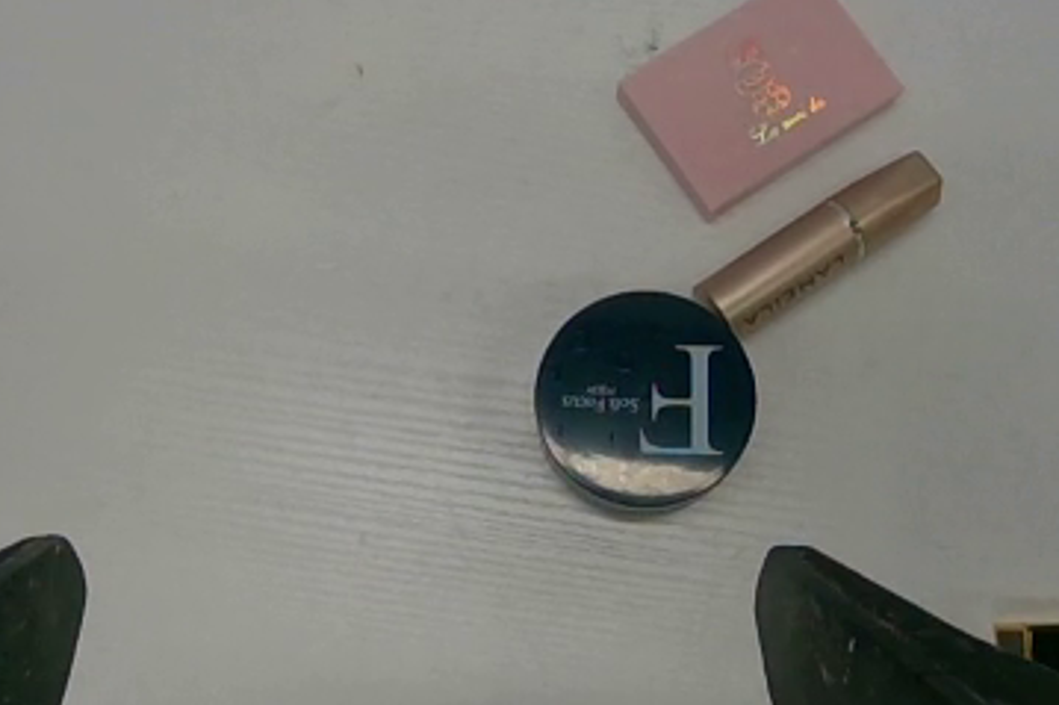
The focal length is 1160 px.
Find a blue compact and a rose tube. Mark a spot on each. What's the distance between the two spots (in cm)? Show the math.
Blue compact: at (644, 402), depth ~ 32.8 cm
Rose tube: at (818, 237), depth ~ 34.1 cm
Gap across the image ~ 7.3 cm
Depth gap = 34.1 - 32.8 = 1.3 cm
Distance = sqrt(gap across the image**2 + depth gap**2) = sqrt(7.3**2 + 1.3**2) = 7.4 cm
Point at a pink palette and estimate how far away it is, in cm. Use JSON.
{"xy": [762, 92], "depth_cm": 36.0}
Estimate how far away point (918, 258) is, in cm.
35.5
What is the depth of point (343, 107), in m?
0.375
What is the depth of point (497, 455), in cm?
35.3
